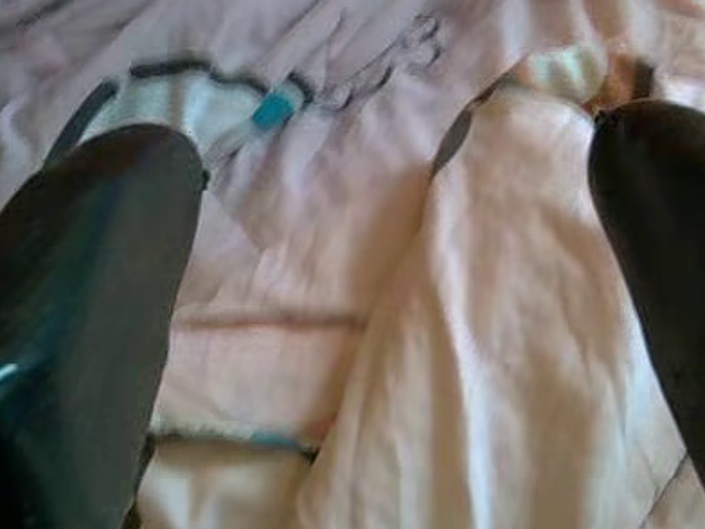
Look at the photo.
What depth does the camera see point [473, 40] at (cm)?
It's 43.3 cm away.
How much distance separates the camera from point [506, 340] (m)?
Close to 0.277 m.
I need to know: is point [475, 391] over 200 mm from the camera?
Yep.
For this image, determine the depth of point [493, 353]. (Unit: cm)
I'd say 27.7 cm.
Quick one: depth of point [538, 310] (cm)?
About 27.8 cm.
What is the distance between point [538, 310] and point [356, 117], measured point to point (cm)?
About 18.2 cm apart.
